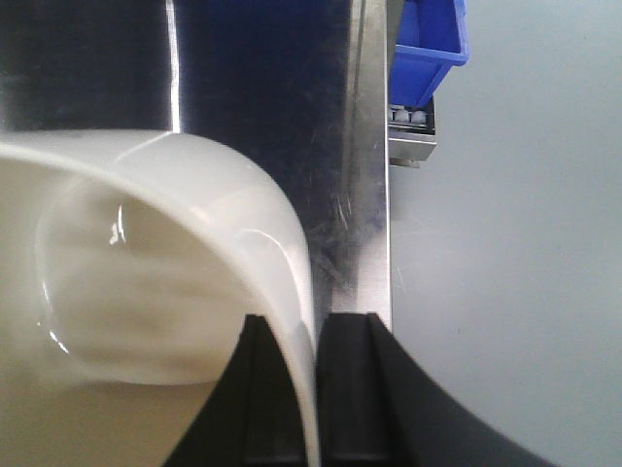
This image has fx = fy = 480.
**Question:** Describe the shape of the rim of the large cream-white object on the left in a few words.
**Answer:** Curved and rounded

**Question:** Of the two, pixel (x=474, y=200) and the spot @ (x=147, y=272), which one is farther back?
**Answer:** Measured from the camera, the farther of pixel (x=474, y=200) and the spot @ (x=147, y=272) is pixel (x=474, y=200).

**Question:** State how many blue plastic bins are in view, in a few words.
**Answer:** One blue bin

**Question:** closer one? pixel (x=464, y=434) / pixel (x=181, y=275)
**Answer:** Of pixel (x=464, y=434) and pixel (x=181, y=275), the camera is closer to pixel (x=464, y=434).

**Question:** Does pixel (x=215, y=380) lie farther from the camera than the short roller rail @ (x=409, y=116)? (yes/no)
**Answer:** No

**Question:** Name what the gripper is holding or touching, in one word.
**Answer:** Container

